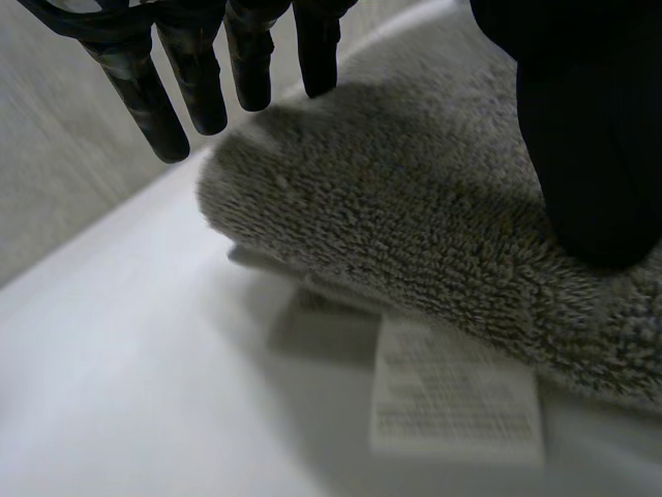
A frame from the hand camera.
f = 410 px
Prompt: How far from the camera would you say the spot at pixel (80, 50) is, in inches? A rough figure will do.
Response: The depth is 20 inches.

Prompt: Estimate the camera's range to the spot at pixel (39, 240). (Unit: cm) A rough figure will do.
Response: I'd estimate 52 centimetres.

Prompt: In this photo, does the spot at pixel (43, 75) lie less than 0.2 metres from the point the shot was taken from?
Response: No.

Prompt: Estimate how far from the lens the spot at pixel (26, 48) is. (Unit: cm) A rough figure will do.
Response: 48 centimetres from the camera.

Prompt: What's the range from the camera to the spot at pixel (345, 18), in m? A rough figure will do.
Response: 0.72 metres, roughly.

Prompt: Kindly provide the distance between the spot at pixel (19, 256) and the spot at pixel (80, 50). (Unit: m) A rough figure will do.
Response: 0.27 metres

